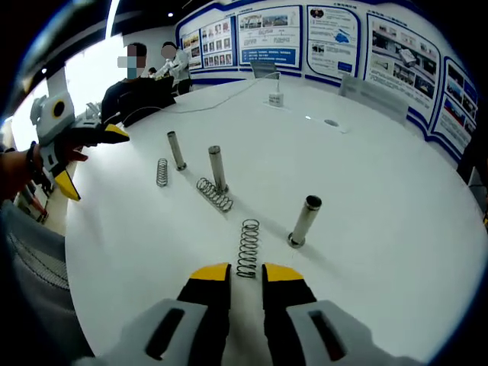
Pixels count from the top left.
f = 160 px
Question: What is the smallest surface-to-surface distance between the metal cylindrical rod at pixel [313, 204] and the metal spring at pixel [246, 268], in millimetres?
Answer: 28

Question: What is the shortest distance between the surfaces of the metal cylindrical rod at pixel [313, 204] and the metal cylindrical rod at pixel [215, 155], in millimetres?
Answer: 86

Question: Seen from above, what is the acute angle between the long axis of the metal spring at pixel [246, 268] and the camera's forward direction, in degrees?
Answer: 8

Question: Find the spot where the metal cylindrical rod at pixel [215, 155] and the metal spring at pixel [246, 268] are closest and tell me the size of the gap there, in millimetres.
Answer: 45

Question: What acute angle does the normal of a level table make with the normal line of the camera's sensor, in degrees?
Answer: 46

